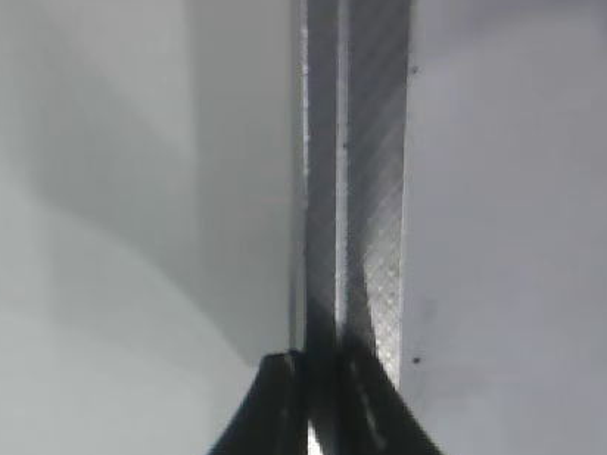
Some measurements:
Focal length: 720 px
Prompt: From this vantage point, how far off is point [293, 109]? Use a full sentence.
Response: In camera coordinates, point [293, 109] has a depth of 106 mm.

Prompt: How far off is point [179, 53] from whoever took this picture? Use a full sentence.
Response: The photo places point [179, 53] at a depth of 102 mm.

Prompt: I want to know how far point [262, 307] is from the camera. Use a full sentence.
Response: Point [262, 307] has a depth from the camera of 117 mm.

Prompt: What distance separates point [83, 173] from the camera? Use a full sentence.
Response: In this image, the depth of point [83, 173] is roughly 108 mm.

